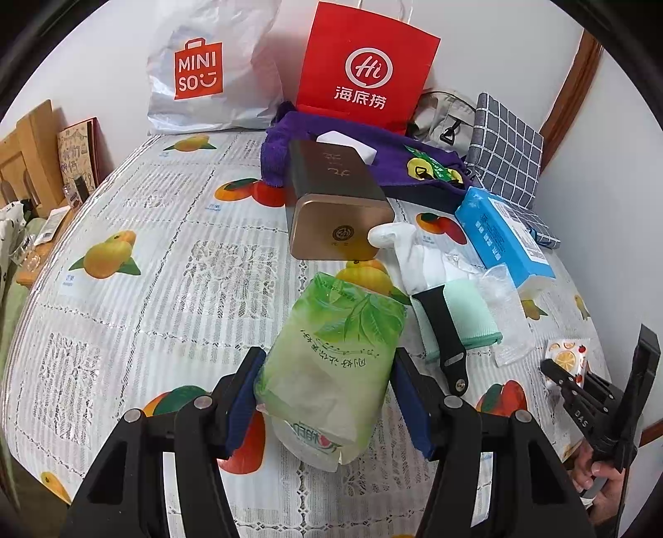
> Any idea how far the fruit-print tablecloth located at (x=158, y=265) is from the green tissue pack located at (x=332, y=360) (centimeters)?
17.5
> Work out how far the black strap located at (x=441, y=331) is from the camera's viewpoint. (Unit: centimeters)
18.3
> Does the green tissue pack located at (x=332, y=360) appear deeper in the image than the fruit-print tablecloth located at (x=158, y=265)? Write 1 for yes and 0 for no.
0
> Tell which is farther away: pixel (x=155, y=132) or pixel (x=326, y=311).
pixel (x=155, y=132)
> Checking: how far is the black strap located at (x=441, y=331) from pixel (x=479, y=195) (centimeters)?
22.2
> Checking: how far is pixel (x=217, y=488) from my camera right now (centimeters)?
4.3
